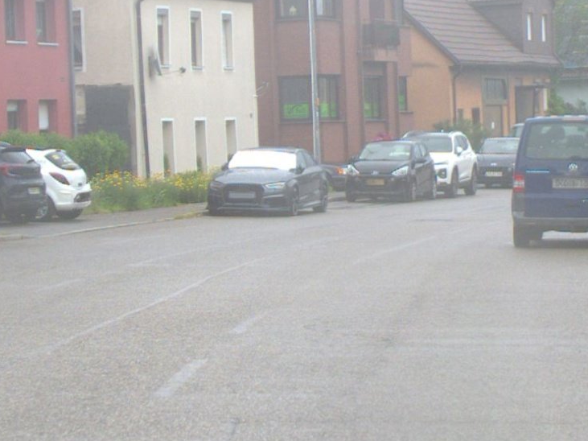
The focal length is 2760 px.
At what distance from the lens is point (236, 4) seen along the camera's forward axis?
2836 inches

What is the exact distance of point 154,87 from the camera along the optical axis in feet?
219

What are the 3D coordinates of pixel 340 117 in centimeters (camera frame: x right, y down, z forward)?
(122, -267, 7227)

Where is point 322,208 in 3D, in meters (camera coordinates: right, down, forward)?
(0.62, -0.25, 58.82)

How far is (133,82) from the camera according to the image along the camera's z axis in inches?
2636

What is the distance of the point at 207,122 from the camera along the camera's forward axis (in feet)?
230

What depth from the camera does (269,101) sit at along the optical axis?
74487mm

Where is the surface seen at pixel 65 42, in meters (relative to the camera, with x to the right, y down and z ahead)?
(-5.14, -3.98, 61.85)

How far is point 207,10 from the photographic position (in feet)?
230

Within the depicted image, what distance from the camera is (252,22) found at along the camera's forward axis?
73.6 meters

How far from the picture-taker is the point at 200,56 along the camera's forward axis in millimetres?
69533

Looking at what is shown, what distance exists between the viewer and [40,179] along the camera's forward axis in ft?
166
